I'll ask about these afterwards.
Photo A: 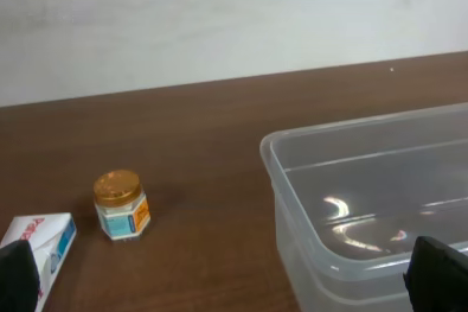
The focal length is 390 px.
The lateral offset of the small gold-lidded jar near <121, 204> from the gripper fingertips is 87 millimeters to the left.
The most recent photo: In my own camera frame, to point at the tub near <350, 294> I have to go down.
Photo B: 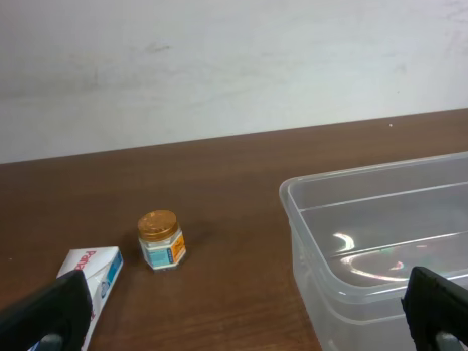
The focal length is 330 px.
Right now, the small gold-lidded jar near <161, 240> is 241 millimeters from the gripper tips.
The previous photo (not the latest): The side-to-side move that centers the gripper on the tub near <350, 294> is 66 millimeters to the right.
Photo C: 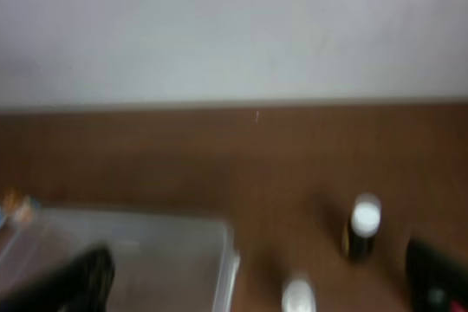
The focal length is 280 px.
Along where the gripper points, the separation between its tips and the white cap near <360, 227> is 191 millimeters.
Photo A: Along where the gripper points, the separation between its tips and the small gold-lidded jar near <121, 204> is 185 millimeters.
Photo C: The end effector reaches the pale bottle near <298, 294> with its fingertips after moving 51 millimeters to the right, 175 millimeters down and 128 millimeters forward.
